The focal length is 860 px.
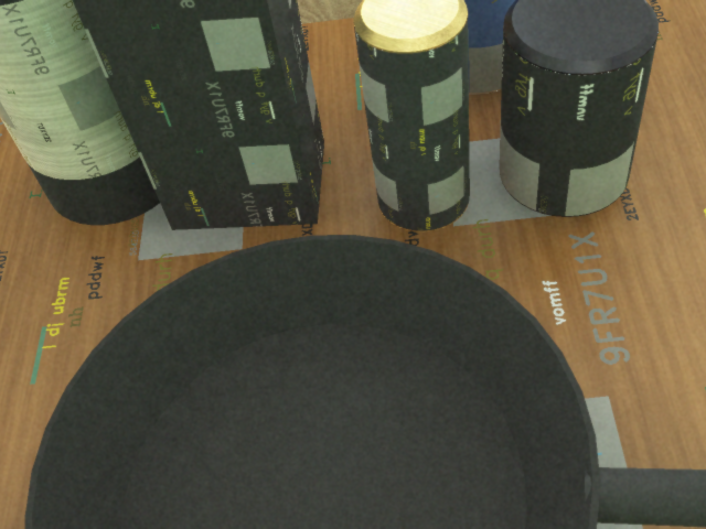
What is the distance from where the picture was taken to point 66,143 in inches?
18.43

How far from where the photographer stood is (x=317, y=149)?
51.0 centimetres

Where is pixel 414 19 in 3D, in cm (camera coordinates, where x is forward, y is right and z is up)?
(39.3, 2.8, 11.2)

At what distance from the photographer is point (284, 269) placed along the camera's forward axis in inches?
17.40

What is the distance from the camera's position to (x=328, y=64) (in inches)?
23.21

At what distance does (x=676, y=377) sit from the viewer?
1.365 ft

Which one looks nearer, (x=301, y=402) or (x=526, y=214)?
(x=301, y=402)

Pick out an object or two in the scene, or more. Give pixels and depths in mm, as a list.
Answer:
- can (573,100): 413 mm

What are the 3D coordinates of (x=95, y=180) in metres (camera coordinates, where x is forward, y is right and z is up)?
(0.491, -0.146, 0.048)

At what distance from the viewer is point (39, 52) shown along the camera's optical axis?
42.2cm

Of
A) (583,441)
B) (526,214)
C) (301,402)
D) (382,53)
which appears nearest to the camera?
(583,441)

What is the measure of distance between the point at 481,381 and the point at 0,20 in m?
0.284

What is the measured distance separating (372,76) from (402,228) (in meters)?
0.111

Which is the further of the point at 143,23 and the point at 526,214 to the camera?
the point at 526,214

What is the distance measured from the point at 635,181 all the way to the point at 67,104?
1.034ft

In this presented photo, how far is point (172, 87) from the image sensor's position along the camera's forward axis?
0.424 meters

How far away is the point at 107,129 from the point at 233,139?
0.074 m

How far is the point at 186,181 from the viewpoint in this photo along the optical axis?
0.477 metres
